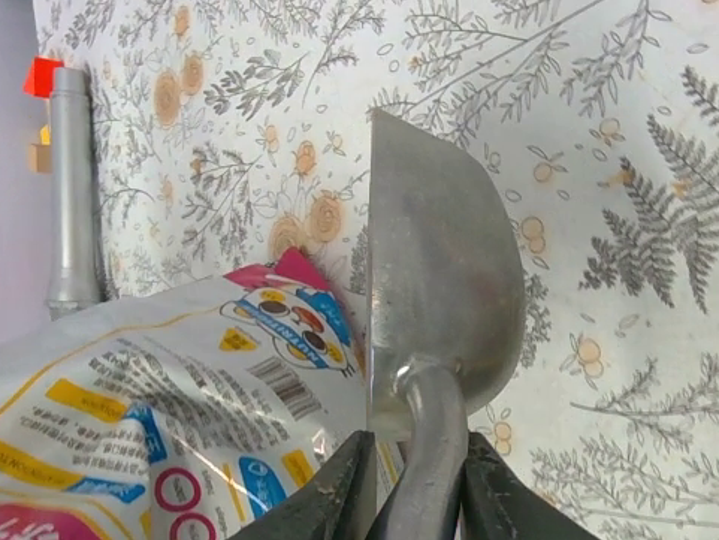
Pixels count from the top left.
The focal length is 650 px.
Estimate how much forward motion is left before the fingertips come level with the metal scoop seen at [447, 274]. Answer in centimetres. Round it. 3 centimetres
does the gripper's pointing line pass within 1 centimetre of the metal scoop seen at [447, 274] Nope
